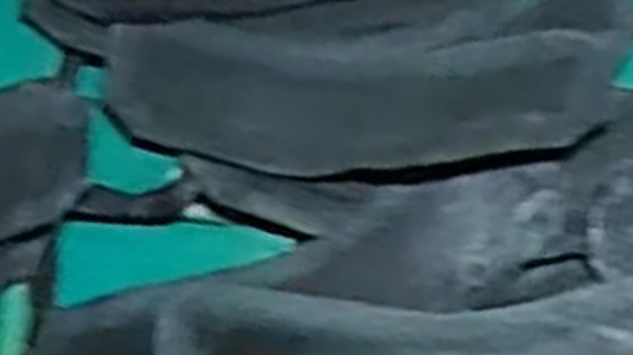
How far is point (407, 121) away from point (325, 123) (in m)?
0.02

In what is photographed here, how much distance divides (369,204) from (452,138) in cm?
3.1

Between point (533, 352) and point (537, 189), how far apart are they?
5.0 cm

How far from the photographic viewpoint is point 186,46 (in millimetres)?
404

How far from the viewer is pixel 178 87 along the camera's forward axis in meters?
0.40

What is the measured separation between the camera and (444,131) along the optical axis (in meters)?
0.38

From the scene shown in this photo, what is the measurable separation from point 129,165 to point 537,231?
11.8cm

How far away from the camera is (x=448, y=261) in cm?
36.2

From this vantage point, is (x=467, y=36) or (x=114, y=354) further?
(x=467, y=36)

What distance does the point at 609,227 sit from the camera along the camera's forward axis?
14.42 inches

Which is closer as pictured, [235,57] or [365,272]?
[365,272]

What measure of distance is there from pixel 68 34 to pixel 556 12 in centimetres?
15.0

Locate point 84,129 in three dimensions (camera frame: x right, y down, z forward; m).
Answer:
(-0.067, -0.014, 0.391)

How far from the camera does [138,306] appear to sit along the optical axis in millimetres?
361

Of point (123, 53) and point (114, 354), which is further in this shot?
point (123, 53)

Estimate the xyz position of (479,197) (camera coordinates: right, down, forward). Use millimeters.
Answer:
(46, 6, 370)

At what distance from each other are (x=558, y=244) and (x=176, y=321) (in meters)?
0.11

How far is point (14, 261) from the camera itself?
14.64 inches

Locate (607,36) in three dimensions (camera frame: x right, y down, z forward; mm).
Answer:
(89, -43, 401)

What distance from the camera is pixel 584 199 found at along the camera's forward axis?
370mm

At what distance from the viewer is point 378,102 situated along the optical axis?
38.6 cm
